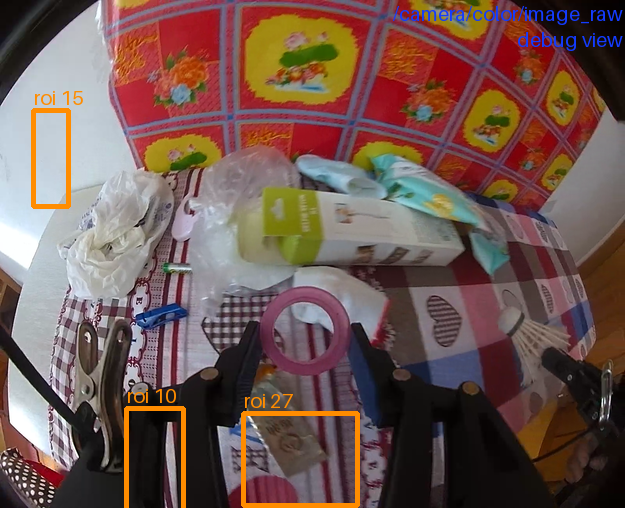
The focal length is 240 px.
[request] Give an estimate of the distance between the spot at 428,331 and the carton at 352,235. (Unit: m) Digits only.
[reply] 0.127
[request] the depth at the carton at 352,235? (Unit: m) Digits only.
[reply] 0.194
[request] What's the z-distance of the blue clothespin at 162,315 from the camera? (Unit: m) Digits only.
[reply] 0.188
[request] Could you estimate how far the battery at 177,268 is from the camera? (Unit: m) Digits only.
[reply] 0.207
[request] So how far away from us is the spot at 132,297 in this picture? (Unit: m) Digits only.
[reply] 0.192
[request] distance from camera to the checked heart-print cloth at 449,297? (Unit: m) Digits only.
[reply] 0.237
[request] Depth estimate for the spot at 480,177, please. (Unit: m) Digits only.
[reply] 0.333
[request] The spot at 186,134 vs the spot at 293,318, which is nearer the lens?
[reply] spot at 293,318
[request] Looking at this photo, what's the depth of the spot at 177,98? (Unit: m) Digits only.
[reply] 0.194
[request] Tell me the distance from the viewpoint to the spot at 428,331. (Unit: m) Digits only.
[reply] 0.213
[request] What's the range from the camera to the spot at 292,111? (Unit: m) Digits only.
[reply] 0.241
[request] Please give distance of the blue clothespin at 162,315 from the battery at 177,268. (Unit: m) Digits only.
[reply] 0.048
